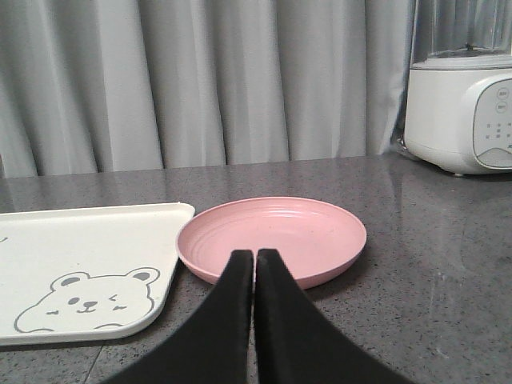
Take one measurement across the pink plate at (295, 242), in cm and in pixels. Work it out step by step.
True size ≈ 18.9 cm
Edge pixels: (179, 235), (362, 246)
Size in the image = √((362 - 179)² + (246 - 235)²) = 183 px
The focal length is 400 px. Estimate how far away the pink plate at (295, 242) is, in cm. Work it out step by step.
Distance = focal length · true size / size in the image = 400 · 18.9 / 183 = 41.3 cm
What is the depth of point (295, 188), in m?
0.631
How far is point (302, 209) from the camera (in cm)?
49.1
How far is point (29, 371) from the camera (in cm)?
28.4
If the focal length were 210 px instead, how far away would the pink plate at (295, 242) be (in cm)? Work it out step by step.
Distance = focal length · true size / size in the image = 210 · 18.9 / 183 = 21.7 cm
